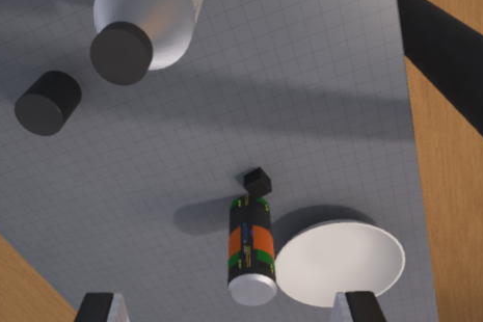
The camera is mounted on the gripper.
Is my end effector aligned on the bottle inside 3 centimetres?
no
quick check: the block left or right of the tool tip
right
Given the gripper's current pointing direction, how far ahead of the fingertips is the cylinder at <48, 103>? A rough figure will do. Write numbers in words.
twenty-seven centimetres
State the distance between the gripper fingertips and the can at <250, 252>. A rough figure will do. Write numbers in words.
thirty-one centimetres
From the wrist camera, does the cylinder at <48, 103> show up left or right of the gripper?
left
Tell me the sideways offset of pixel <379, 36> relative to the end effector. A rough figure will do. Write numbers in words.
fifteen centimetres to the right
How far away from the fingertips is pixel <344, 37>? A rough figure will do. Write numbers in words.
thirty-four centimetres
